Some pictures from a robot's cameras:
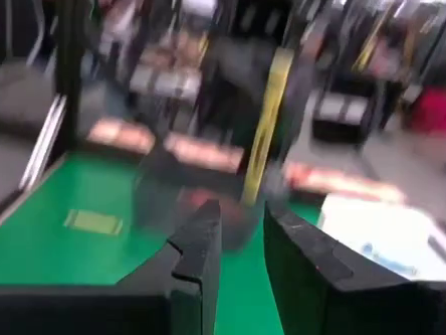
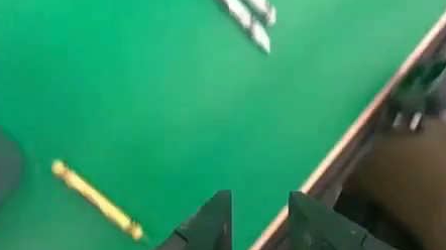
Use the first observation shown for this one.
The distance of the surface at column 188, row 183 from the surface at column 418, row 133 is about 4801mm.
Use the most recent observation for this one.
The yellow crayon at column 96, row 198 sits 238mm from the camera.
